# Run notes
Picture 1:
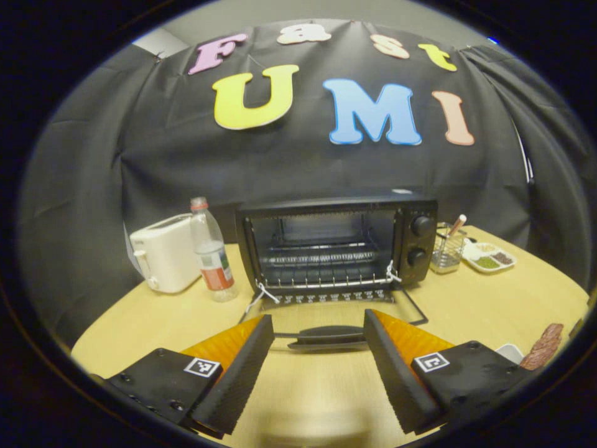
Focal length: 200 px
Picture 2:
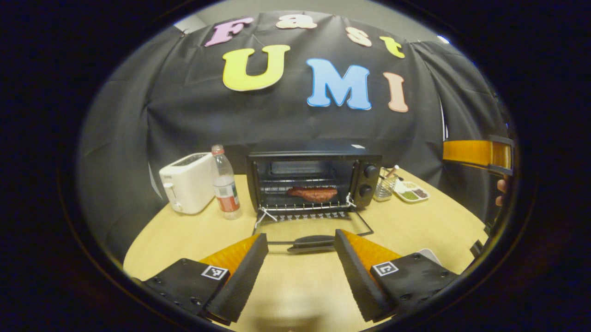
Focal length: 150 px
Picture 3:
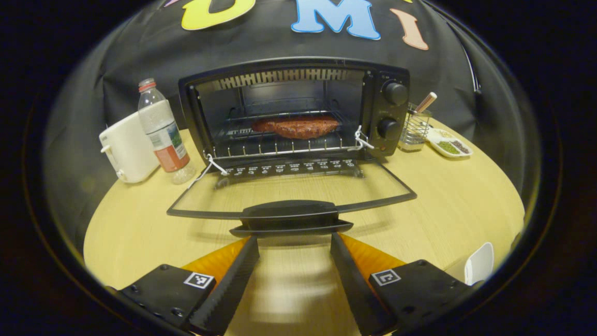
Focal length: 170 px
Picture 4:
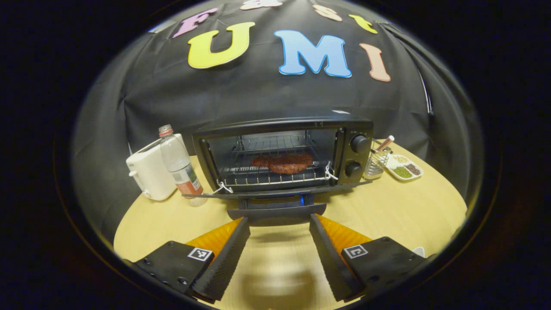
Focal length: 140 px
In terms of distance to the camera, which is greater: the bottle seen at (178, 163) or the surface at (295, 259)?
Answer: the bottle seen at (178, 163)
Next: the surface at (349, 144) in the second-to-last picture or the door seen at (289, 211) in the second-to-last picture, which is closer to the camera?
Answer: the door seen at (289, 211) in the second-to-last picture
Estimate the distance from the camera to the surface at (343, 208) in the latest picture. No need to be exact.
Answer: 0.27 metres
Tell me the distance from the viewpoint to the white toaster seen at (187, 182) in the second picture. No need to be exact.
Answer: 0.35 metres
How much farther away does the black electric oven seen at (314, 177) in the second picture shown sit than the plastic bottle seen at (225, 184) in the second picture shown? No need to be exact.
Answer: 0.25 metres
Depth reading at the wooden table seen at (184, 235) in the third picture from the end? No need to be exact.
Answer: 0.30 metres
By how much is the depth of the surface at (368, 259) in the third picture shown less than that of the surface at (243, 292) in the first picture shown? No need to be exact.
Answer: 0.33 metres
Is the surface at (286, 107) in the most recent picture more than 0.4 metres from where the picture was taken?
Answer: yes
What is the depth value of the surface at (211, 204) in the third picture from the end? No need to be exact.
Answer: 0.47 metres
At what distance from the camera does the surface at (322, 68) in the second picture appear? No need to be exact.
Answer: 0.59 metres
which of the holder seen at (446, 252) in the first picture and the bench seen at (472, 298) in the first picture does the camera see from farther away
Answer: the holder
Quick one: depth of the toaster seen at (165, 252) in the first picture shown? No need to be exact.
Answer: 0.37 metres
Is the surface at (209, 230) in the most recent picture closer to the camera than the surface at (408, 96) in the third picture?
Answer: no
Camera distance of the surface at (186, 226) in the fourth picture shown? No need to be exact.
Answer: 0.24 metres
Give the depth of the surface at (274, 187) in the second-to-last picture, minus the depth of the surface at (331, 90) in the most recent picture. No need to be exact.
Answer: -0.27 metres
